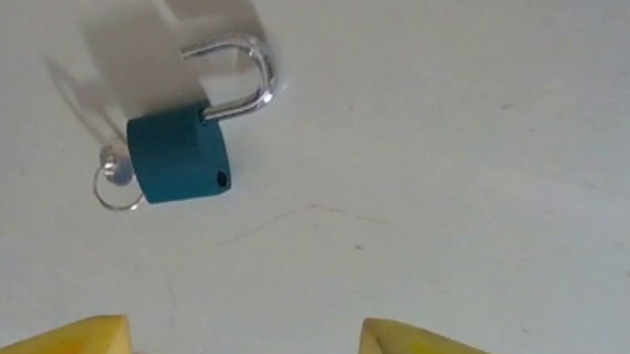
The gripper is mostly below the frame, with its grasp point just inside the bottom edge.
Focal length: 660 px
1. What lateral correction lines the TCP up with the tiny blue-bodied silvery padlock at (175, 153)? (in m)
Just about 0.018 m to the left.
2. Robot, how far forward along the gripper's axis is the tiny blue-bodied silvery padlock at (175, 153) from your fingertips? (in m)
Roughly 0.078 m ahead of the tips.
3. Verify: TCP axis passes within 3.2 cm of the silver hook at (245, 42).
Yes.
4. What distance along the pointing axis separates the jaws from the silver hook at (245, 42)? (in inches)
Close to 3.3 in.
